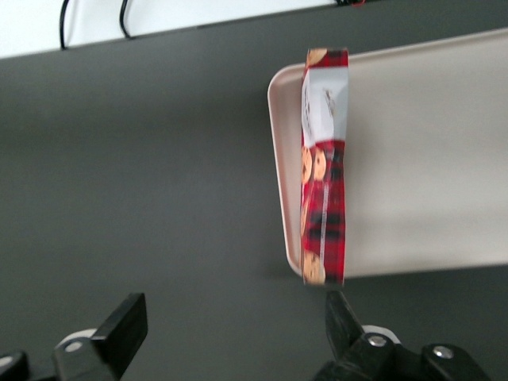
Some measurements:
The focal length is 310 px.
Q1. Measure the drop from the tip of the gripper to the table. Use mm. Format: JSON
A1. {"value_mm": 240}

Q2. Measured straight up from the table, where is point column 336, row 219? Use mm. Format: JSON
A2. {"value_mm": 83}

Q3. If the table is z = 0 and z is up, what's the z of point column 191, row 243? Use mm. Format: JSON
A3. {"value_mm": 0}

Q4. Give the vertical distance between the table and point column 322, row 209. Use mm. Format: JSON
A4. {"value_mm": 84}

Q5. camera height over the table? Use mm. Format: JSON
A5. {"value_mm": 400}

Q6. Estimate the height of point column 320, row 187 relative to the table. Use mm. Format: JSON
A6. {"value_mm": 85}

